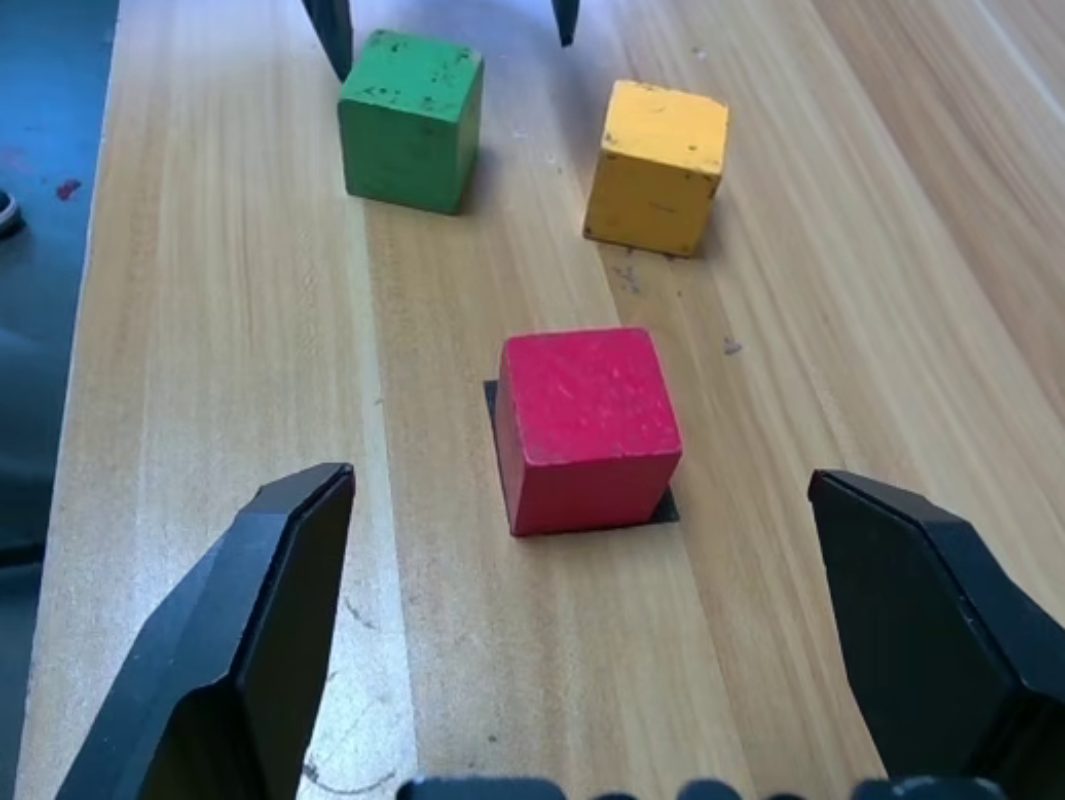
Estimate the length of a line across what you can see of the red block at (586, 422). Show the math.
Physical span ~ 5.6 cm
Opposite edges: (578, 329), (596, 529)
Apparent span = sqrt((596 - 578)**2 + (529 - 329)**2) = 201 px
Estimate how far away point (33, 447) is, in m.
0.44
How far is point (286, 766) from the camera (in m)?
0.09
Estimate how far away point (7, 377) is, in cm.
43.0
